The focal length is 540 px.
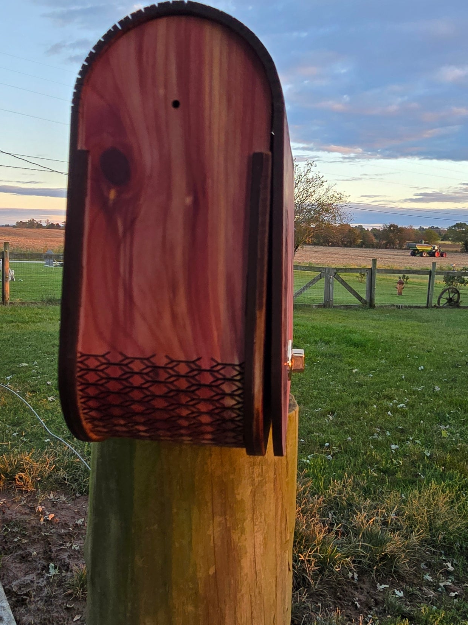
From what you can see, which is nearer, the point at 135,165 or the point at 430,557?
the point at 135,165

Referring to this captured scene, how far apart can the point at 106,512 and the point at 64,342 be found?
25.6 inches

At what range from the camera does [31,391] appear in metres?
5.84

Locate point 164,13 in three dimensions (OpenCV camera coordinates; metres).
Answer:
(-0.10, -0.45, 0.80)

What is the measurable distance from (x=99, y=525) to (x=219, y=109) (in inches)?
40.2

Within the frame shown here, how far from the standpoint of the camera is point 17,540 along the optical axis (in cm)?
299

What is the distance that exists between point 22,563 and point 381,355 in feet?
22.2

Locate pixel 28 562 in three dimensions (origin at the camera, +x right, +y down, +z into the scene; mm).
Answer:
(-1085, 1316, 2836)

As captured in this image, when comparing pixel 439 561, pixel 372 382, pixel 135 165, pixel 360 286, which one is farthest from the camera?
pixel 360 286

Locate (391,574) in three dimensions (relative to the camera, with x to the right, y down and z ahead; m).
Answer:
(0.86, 1.43, 2.94)

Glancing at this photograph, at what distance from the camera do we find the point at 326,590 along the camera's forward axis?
2.78 metres

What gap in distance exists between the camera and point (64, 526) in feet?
10.3

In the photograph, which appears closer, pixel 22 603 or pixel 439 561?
pixel 22 603

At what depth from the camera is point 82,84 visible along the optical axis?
0.81 metres

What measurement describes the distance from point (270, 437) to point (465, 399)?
215 inches

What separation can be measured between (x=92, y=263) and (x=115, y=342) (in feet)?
0.42

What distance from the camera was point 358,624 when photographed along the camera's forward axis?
254 cm

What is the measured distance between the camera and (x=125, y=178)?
808mm

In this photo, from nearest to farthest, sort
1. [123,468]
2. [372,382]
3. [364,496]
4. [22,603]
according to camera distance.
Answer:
[123,468] → [22,603] → [364,496] → [372,382]

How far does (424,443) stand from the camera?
15.6ft

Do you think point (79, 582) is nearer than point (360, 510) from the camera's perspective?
Yes

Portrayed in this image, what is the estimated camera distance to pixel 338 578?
112 inches

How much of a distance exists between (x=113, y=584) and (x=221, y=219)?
0.95 m
